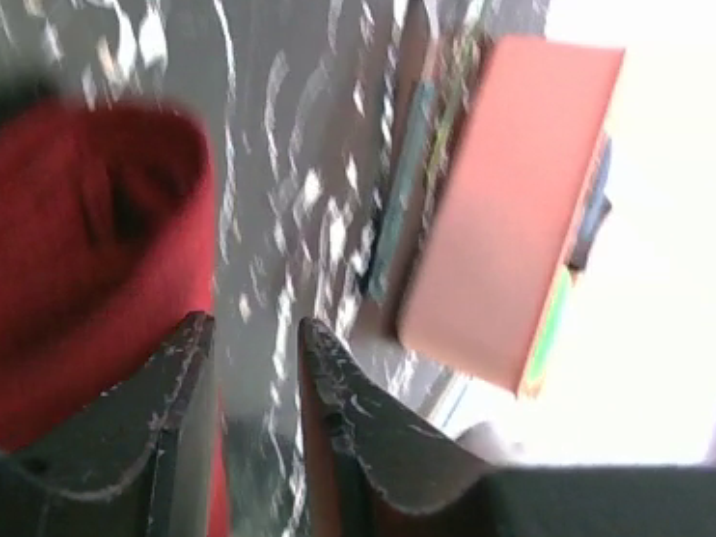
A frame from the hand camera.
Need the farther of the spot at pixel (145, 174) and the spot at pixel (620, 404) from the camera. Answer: the spot at pixel (620, 404)
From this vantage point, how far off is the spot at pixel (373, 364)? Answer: 46.7 cm
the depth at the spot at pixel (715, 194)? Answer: 71.7 cm
